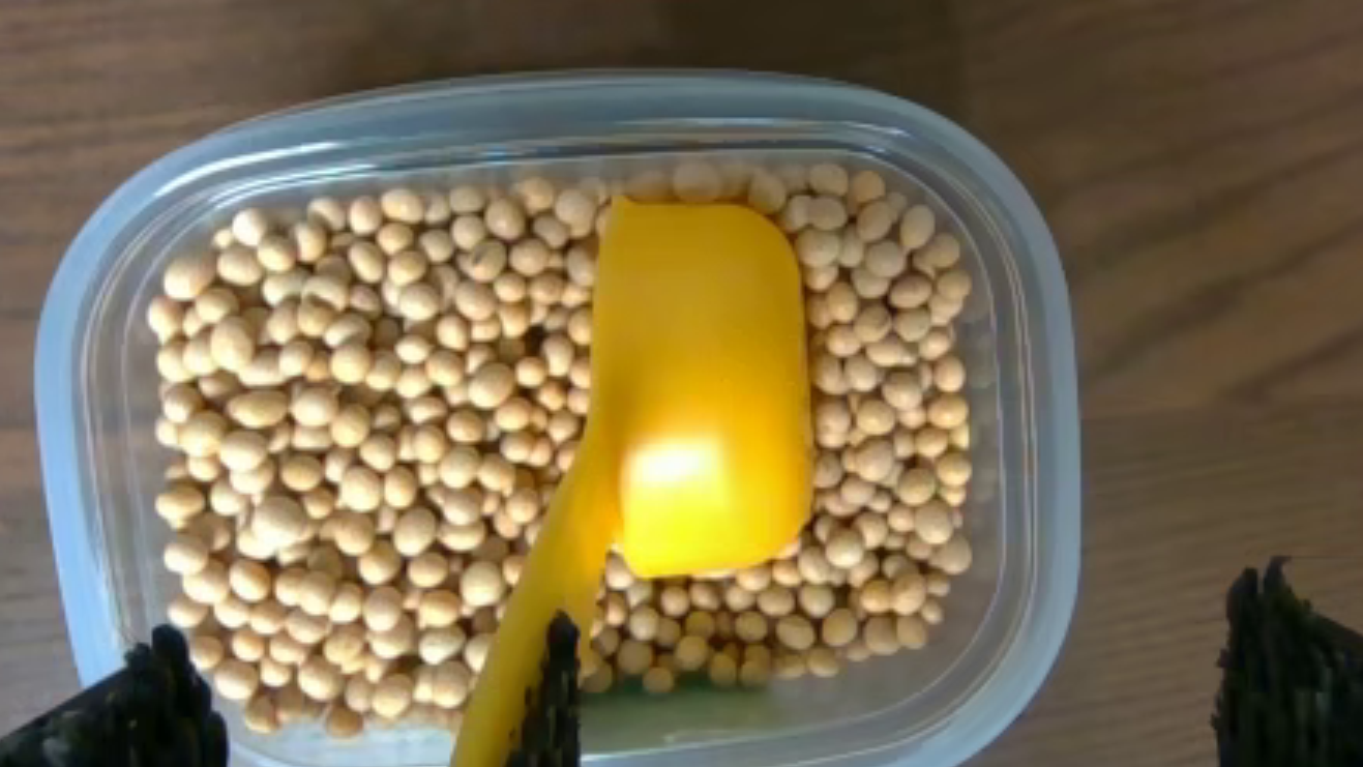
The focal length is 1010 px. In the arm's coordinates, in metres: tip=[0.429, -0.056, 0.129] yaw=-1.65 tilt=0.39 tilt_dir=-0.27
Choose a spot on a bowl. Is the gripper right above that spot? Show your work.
Bowl: pixel (709, 759)
Spot straight below the gripper: (661, 559)
Gap right in the picture ≈ 0.009 m
Gap up in the picture ≈ -0.035 m
Picture right, in the arm's axes = (cos(yaw), sin(yaw)) = (cos(-1.65), sin(-1.65)) = (-0.079, -0.997)
Picture up, in the arm's axes = (-sin(yaw), cos(yaw)) = (0.997, -0.079)
Move = gap right × picture right + gap up × picture up = 0.009 × (-0.079, -0.997) + (-0.035) × (0.997, -0.079) = (-0.036, -0.006) m
Goal = tip + move = (0.429, -0.056) + (-0.036, -0.006) = (0.393, -0.062) m
Length of the move = √((-0.036)² + (-0.006)²) = 0.036 m
Lined up (within 0.02 m)? 0.036 ≥ 0.02, so no
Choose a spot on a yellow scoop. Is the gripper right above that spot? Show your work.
Yellow scoop: pixel (687, 476)
Spot straight below the gripper: (661, 559)
Gap right in the picture ≈ 0.004 m
Gap up in the picture ≈ 0.013 m
Picture right, in the arm's axes = (cos(yaw), sin(yaw)) = (cos(-1.65), sin(-1.65)) = (-0.079, -0.997)
Picture up, in the arm's axes = (-sin(yaw), cos(yaw)) = (0.997, -0.079)
Move = gap right × picture right + gap up × picture up = 0.004 × (-0.079, -0.997) + 0.013 × (0.997, -0.079) = (0.013, -0.005) m
Goal = tip + move = (0.429, -0.056) + (0.013, -0.005) = (0.442, -0.061) m
Length of the move = √(0.013² + (-0.005)²) = 0.014 m
Lined up (within 0.02 m)? 0.014 < 0.02, so yes
